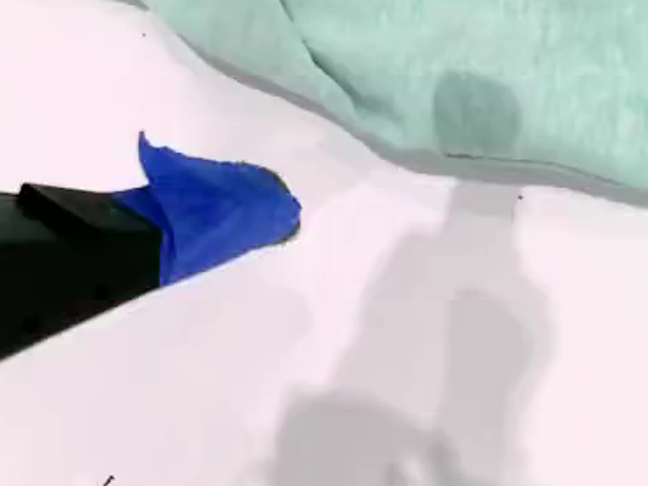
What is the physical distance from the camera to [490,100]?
14.9 centimetres

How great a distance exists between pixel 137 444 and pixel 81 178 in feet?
0.28

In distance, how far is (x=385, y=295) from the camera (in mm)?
169

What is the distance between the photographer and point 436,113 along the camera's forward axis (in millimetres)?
155

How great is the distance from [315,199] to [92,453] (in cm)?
10.2

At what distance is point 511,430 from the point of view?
152mm

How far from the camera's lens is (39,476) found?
21.2cm

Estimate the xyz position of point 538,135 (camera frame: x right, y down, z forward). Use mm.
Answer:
(45, -22, 145)

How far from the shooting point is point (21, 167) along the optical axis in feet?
0.76

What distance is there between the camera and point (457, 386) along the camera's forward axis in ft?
0.52

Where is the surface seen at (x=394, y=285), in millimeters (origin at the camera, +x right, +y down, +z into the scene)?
(17, 10, 169)

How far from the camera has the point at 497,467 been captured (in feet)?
0.50

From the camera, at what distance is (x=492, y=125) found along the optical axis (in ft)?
0.49

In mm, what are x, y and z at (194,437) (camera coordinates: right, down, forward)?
(-36, 54, 189)
